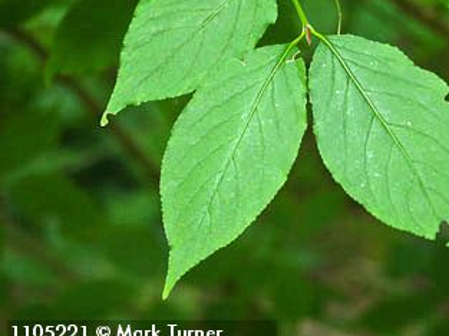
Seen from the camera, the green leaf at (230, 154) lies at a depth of forty-one centimetres.
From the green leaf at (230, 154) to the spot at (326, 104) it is three centimetres.
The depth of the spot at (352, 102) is forty-two centimetres.
